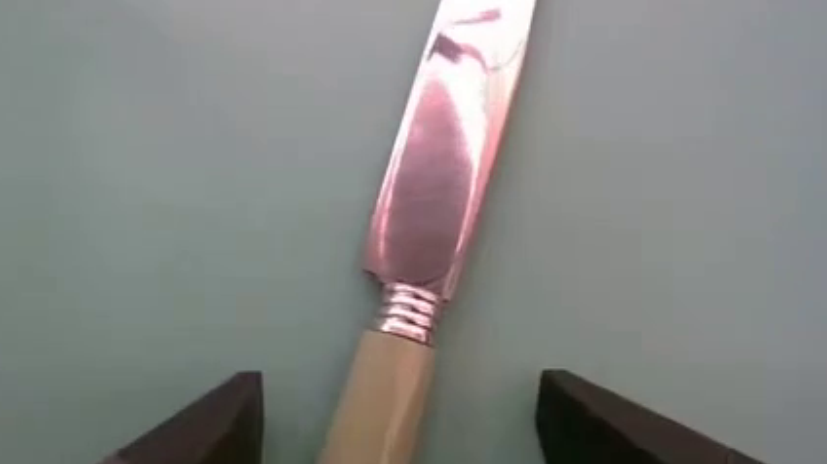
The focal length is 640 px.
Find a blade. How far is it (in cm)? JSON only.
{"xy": [445, 151], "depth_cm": 11.6}
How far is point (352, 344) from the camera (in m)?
0.114
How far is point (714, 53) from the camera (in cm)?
12.1
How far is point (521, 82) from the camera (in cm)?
12.3
